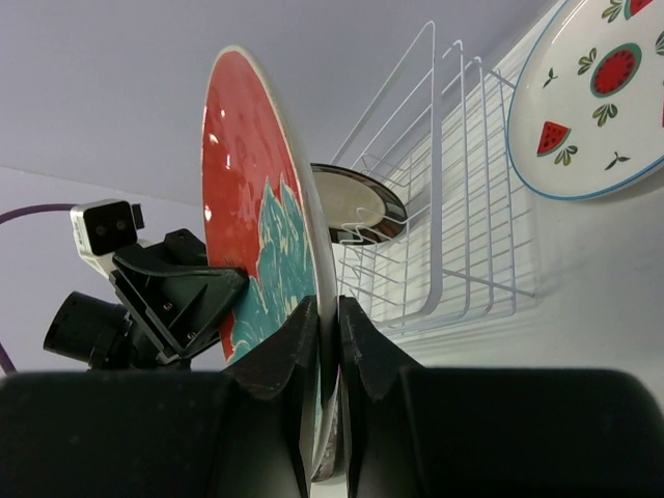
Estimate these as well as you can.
Which lies at the greater depth: the surface at x=23, y=85 or the surface at x=574, y=267?
the surface at x=23, y=85
Quick sanity check: the surface at x=29, y=195 more than 47 inches out from the camera?
no
Estimate the distance between the camera and the surface at x=621, y=70. In inches, please.
around 12.4 inches
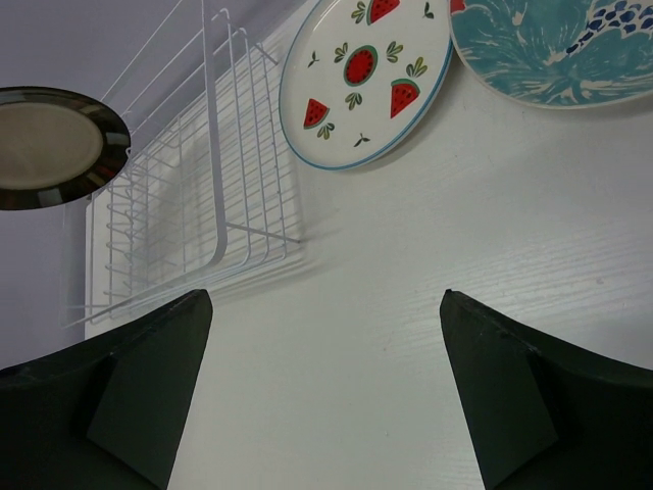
Which lies at the greater depth: the surface at x=365, y=475 or the surface at x=511, y=475?
the surface at x=365, y=475
Quick sanity check: the surface at x=195, y=16 more than 10 inches out from the camera?
yes
Estimate the distance between the camera and the surface at x=209, y=124. In inches, please.
around 14.2 inches
